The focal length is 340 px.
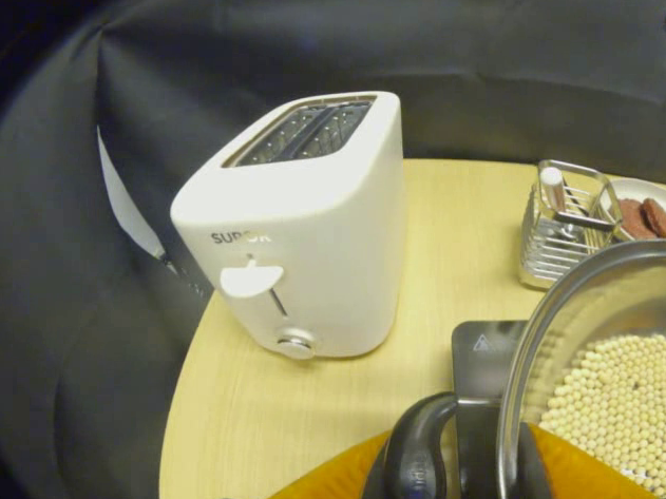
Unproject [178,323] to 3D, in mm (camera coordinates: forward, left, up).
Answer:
(639, 334, -153)

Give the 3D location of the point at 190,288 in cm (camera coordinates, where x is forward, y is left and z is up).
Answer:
(76.5, 35.4, -9.1)

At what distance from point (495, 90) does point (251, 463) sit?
1.859 ft

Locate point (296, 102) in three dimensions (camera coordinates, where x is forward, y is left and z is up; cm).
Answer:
(32.9, 5.2, 17.4)

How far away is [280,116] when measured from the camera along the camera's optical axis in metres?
0.301

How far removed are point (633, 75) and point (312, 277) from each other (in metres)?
0.536

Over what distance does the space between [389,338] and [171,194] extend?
0.583 m

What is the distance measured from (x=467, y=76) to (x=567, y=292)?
0.403m

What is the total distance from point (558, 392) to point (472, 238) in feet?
0.809

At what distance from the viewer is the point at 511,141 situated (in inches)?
17.79

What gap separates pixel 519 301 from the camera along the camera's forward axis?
0.282 m

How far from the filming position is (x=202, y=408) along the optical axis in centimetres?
26.2

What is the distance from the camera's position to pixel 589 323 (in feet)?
0.499

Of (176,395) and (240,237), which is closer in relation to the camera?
(240,237)

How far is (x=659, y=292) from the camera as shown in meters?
0.144

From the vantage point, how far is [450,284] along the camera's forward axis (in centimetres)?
31.5

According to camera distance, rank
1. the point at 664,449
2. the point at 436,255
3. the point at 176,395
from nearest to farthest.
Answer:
the point at 664,449 < the point at 176,395 < the point at 436,255

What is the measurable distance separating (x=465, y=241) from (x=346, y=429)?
0.852ft

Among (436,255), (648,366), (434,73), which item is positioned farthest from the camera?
(434,73)

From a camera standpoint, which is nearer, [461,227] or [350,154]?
[350,154]

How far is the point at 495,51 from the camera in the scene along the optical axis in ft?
1.143

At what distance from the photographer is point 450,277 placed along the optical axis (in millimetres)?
321

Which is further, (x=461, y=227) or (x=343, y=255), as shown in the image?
(x=461, y=227)
